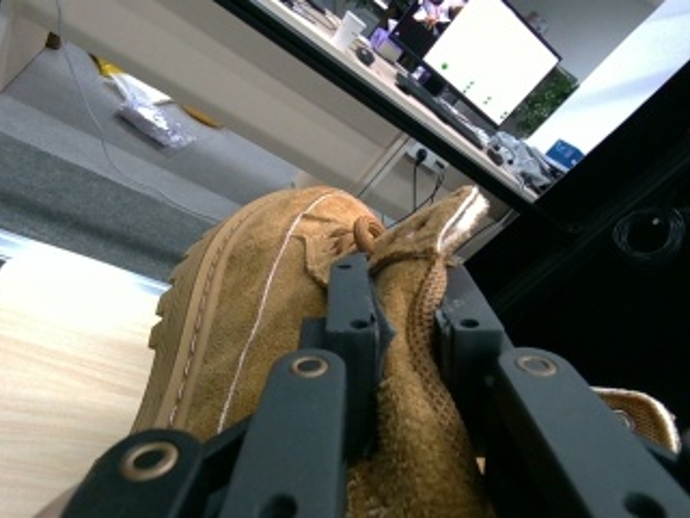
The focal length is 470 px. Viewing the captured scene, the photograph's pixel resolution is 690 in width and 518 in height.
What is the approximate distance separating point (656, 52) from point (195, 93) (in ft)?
9.278

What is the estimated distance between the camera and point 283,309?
150 mm

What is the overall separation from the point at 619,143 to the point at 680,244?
1.017 ft

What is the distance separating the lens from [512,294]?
1486 millimetres

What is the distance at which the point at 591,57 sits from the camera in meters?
3.361

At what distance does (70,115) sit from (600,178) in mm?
1719

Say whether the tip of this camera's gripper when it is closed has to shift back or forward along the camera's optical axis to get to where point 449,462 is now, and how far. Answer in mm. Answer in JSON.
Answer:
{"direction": "back", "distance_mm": 38}

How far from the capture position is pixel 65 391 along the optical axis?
13.99 inches

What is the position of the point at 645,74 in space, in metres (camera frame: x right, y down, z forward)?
(1.835, -1.125, 2.791)

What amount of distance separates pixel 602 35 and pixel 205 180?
10.164 ft

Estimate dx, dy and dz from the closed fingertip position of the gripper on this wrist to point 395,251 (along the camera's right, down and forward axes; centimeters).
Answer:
(0.0, -1.0, 0.2)

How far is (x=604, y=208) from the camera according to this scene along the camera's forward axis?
1.311 m

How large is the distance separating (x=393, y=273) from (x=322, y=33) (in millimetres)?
1497

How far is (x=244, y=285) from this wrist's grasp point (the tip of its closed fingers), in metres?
0.070

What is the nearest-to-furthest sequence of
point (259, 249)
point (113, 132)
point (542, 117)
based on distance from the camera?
point (259, 249) → point (113, 132) → point (542, 117)

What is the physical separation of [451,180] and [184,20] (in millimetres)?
1010

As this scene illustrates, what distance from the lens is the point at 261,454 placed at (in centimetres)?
5.5

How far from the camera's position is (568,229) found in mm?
1368

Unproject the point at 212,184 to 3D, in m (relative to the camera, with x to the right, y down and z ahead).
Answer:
(-0.526, -0.295, 1.871)

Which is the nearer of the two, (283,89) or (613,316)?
(613,316)

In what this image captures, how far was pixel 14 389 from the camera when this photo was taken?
0.335 meters

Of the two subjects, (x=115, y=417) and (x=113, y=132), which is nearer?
(x=115, y=417)

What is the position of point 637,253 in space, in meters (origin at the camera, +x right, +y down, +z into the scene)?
(0.793, -0.015, 1.245)

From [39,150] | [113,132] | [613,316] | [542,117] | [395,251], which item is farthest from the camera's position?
[542,117]

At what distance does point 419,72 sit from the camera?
1.800 m

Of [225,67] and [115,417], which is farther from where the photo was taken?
[225,67]

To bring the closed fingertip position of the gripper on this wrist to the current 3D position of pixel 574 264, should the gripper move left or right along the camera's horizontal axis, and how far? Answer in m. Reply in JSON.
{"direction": "right", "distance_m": 0.666}
